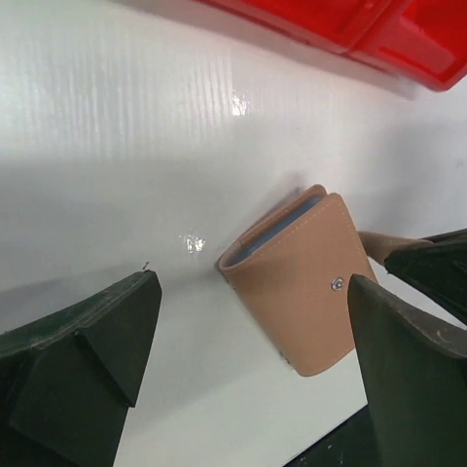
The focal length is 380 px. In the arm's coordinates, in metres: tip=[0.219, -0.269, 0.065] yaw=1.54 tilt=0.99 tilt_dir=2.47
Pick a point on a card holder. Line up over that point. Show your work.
Card holder: pixel (289, 268)
Where the gripper would land: (178, 254)
Offset right in the picture ≈ 0.051 m
Offset up in the picture ≈ -0.010 m
Picture right, in the arm's axes = (cos(yaw), sin(yaw)) = (cos(1.54), sin(1.54)) = (0.031, 1.000)
Picture up, in the arm's axes = (-sin(yaw), cos(yaw)) = (-1.000, 0.031)
Move = offset right × picture right + offset up × picture up = 0.051 × (0.031, 1.000) + (-0.010) × (-1.000, 0.031) = (0.012, 0.051) m
Target = tip + move = (0.219, -0.269) + (0.012, 0.051) = (0.231, -0.218) m
Length of the move = √(0.012² + 0.051²) = 0.052 m
Lined up already (within 0.02 m)? 0.052 ≥ 0.02, so no
